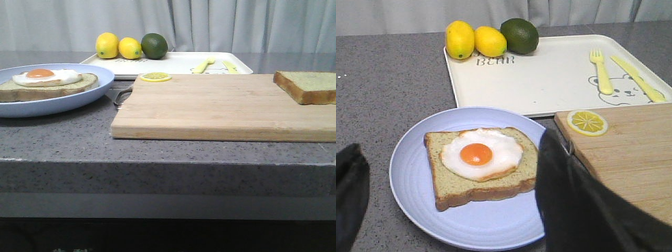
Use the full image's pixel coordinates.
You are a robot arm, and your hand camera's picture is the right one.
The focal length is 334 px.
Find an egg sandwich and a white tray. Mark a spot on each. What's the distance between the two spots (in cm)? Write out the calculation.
Egg sandwich: at (479, 165), depth ≈ 40.4 cm
White tray: at (541, 80), depth ≈ 62.8 cm
Difference in the image plane ≈ 17.1 cm
Depth difference = 62.8 - 40.4 = 22.4 cm
Distance = sqrt(difference in the image plane^2 + depth difference^2) = sqrt(17.1^2 + 22.4^2) = 28.2 cm
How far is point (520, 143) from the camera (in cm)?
45.1
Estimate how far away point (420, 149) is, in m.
0.46
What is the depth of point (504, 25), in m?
0.70
